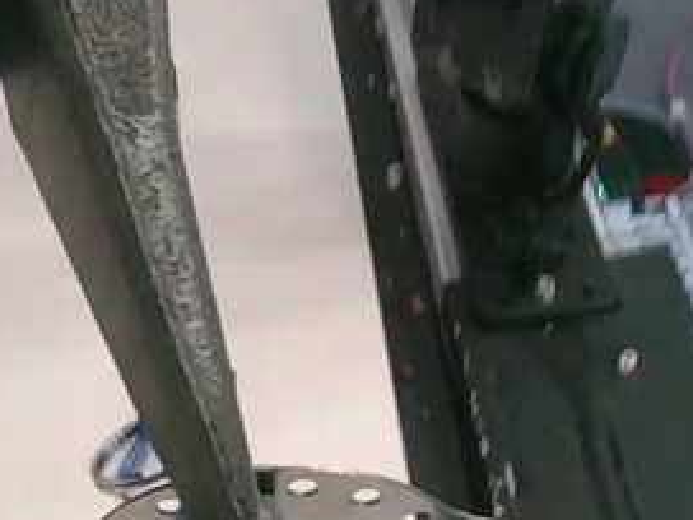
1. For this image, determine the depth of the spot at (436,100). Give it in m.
0.625 meters
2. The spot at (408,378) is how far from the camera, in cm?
53.8 centimeters
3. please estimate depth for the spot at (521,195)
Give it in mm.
577 millimeters
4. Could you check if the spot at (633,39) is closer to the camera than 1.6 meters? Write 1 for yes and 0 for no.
1
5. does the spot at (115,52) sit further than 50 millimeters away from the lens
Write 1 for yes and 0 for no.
1
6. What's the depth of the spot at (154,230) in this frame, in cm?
9.9 centimeters
